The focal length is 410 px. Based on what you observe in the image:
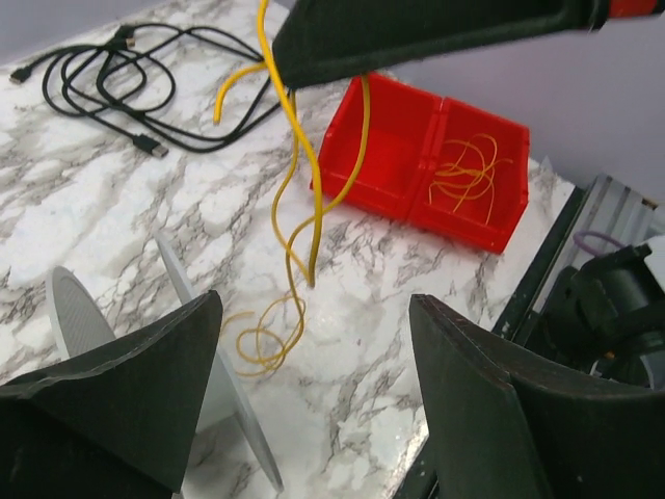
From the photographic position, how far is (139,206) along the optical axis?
0.47 m

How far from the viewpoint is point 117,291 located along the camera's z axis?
1.345 ft

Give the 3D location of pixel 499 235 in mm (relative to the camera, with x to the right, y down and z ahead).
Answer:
(190, -22, 471)

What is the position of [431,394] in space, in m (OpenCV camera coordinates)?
(0.030, 0.043, 0.125)

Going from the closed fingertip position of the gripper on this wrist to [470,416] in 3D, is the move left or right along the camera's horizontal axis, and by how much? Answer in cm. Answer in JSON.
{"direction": "right", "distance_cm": 3.7}

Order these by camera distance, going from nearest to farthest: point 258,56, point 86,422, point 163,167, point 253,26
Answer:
point 86,422
point 163,167
point 258,56
point 253,26

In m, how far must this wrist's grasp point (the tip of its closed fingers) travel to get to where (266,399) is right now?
0.27

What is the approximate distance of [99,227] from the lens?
443 millimetres

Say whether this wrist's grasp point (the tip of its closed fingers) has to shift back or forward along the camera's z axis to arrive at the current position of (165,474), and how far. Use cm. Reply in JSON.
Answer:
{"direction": "back", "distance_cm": 4.9}

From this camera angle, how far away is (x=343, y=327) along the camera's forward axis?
42.9 centimetres

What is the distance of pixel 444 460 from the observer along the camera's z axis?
112 millimetres

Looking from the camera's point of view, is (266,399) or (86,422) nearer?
(86,422)

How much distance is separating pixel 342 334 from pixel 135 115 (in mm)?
383

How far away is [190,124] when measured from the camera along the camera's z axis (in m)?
0.54

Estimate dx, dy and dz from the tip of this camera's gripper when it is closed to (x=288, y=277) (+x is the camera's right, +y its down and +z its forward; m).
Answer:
(-0.045, 0.006, 0.300)

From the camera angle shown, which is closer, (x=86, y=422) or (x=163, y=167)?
(x=86, y=422)

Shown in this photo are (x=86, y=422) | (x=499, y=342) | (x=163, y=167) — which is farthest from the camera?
(x=163, y=167)

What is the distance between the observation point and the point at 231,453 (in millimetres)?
352

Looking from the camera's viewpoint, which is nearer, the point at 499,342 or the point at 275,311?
the point at 499,342

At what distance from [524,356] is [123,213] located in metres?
0.47

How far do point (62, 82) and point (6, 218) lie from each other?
0.21m

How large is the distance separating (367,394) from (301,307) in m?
0.11

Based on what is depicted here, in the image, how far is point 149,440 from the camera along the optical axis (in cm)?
9.1

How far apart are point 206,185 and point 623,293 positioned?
447mm

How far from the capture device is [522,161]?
1.633 feet

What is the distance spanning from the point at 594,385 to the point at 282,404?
34.5cm

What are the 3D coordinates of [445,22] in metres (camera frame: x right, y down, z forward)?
(0.028, -0.060, 0.104)
